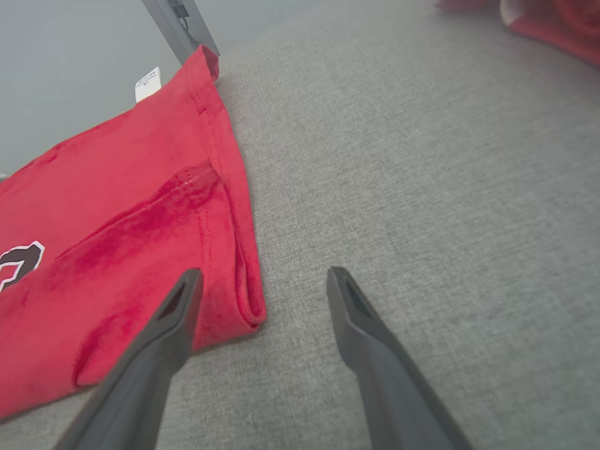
estimated depth of the spot at (390, 21): 20.3 centimeters
farther of the spot at (35, 112) and the spot at (446, 303): the spot at (35, 112)
the spot at (283, 104) distance to camera: 18.1 centimeters
line length the spot at (390, 21) to the spot at (547, 80): 11.0 centimeters
estimated depth of the spot at (547, 80): 13.1 centimeters
the spot at (263, 148) distance from viewpoint: 16.2 centimeters
the spot at (117, 233) depth: 14.2 centimeters
